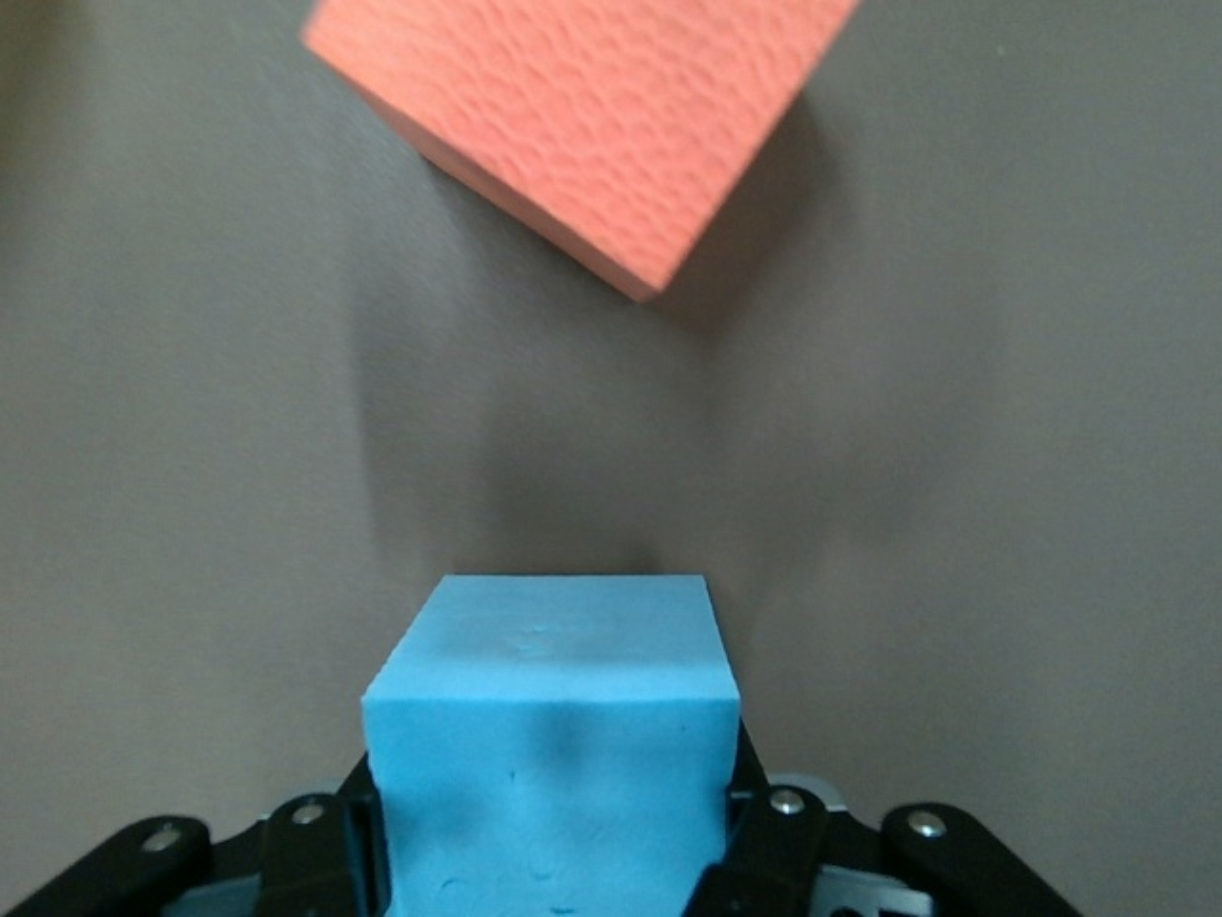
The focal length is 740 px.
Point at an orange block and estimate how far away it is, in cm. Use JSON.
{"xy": [608, 119], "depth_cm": 10.7}
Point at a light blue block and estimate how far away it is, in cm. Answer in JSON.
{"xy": [554, 715], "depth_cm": 11.3}
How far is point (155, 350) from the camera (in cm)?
16.9
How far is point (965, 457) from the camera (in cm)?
17.5
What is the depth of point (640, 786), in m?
0.116
